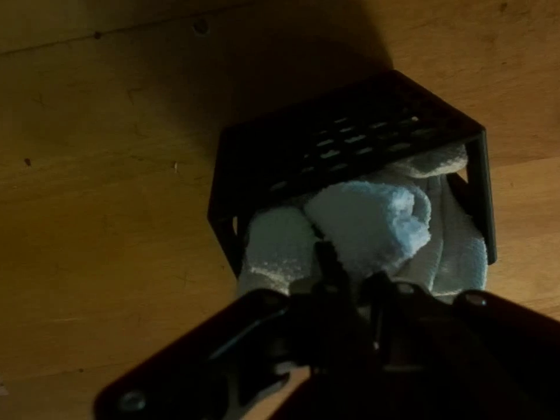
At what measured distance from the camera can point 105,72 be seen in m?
0.295

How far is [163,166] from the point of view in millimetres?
332

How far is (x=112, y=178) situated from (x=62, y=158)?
1.51 inches

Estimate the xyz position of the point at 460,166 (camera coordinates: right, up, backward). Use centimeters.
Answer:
(8.5, 2.0, -20.5)

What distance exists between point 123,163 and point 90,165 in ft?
0.083

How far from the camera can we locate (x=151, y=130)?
0.317m

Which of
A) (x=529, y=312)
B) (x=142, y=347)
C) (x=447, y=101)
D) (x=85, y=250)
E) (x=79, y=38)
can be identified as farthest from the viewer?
(x=142, y=347)

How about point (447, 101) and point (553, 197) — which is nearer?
point (447, 101)

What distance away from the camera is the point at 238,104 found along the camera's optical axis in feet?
1.024

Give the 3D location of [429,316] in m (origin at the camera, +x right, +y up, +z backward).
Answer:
(0.038, -0.027, -0.110)

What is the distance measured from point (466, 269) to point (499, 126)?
17.0 centimetres

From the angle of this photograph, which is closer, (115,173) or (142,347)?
(115,173)

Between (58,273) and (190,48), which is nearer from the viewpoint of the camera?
(190,48)

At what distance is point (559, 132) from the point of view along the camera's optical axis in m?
0.344

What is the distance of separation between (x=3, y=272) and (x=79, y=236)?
82 mm

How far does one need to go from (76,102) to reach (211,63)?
0.335 ft

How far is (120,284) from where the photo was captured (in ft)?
1.266

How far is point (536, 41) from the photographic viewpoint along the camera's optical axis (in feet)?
1.009

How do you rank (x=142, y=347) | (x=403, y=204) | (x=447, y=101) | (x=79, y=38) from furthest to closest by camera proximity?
(x=142, y=347) → (x=447, y=101) → (x=79, y=38) → (x=403, y=204)

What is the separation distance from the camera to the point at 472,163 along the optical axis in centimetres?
20.5

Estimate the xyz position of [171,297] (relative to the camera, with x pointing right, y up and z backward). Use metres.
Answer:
(-0.102, -0.082, -0.397)

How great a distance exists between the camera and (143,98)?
0.305 meters

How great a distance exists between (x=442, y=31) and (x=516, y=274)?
247mm
